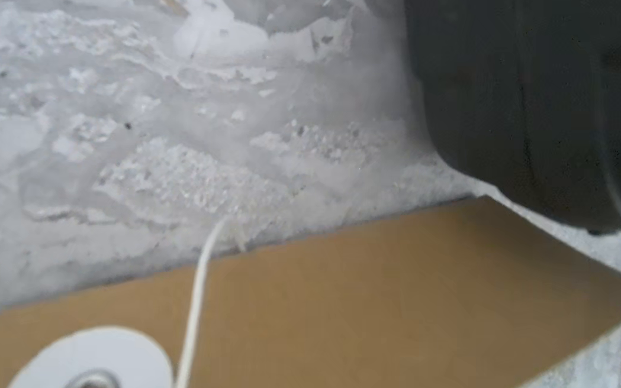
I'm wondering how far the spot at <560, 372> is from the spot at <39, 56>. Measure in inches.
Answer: 7.8 inches
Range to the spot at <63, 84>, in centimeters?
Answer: 6.9 centimeters
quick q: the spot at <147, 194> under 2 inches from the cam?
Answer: no
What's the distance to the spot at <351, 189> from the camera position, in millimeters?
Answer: 108 millimeters
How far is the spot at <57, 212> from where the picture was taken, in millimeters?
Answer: 72 millimeters
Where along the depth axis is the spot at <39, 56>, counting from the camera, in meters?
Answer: 0.066 meters
